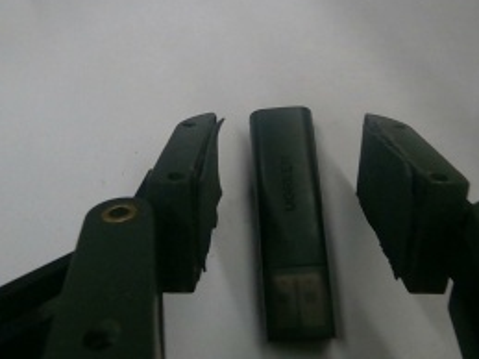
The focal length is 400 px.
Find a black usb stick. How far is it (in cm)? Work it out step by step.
Position in the image: (291, 228)
Opposite edges: (256, 231), (322, 224)
Span in pixels = √((322 − 256)² + (231 − 224)²) = 66 px
Physical span ≈ 1.7 cm
Distance = focal length × physical span / span in pixels = 400 × 1.7 / 66 = 10.3 cm
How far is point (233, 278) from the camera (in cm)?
10.5
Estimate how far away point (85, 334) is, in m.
0.047
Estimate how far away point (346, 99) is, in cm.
13.1
